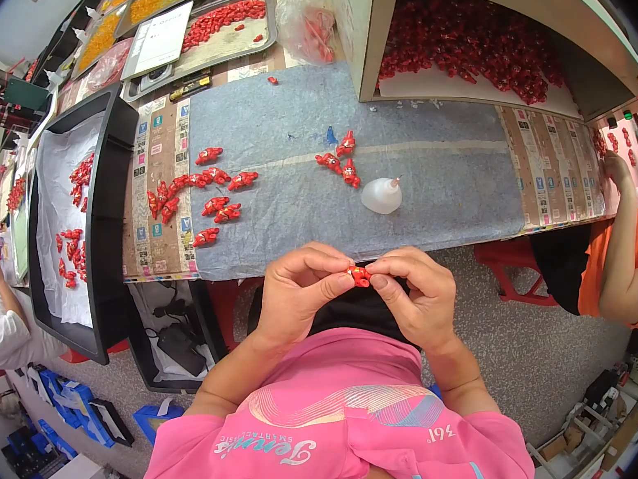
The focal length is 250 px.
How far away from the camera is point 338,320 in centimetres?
42.1

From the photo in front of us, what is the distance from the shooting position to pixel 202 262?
32.9cm

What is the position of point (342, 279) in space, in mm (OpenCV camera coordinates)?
(22, 37, 234)

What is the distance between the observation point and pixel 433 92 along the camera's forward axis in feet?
1.01

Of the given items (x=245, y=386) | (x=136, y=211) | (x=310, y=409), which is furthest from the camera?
(x=136, y=211)

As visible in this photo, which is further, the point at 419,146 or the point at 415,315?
the point at 419,146

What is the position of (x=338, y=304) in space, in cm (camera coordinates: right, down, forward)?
(3.3, 10.8, 41.4)

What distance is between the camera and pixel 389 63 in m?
0.29

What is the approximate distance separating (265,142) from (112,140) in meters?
0.25

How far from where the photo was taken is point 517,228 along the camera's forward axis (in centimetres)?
30.4

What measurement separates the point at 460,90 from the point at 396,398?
43.9 cm

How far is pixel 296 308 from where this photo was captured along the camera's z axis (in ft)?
0.78

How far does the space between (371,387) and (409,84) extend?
0.40 metres

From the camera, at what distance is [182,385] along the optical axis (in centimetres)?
57.7

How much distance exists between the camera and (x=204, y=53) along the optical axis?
33.1cm

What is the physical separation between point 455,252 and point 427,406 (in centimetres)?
92.9

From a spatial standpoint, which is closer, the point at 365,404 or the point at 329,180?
the point at 365,404

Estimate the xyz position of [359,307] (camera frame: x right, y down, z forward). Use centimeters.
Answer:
(6.8, 11.4, 41.5)

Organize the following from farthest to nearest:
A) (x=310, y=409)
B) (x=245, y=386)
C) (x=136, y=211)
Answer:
1. (x=136, y=211)
2. (x=245, y=386)
3. (x=310, y=409)

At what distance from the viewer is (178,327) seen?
54.2 centimetres

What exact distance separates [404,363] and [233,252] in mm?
321

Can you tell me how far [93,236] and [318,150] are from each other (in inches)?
13.64

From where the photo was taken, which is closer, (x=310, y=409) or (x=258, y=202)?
(x=310, y=409)
